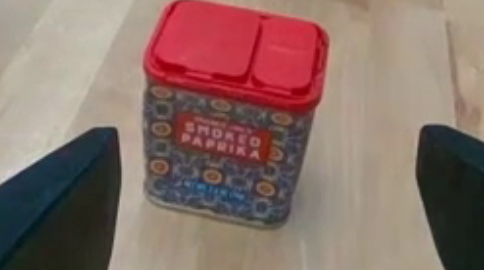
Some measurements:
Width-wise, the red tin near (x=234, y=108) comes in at 6.2 centimetres.
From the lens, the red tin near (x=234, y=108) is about 22.9 centimetres away.
